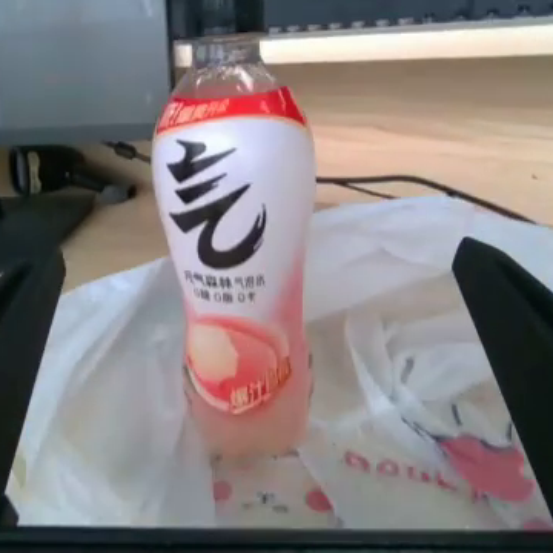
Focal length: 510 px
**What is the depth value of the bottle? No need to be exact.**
18 centimetres from the camera.

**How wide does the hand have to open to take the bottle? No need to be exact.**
Close to 6 centimetres.

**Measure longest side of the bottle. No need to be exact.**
It's about 19 centimetres long.

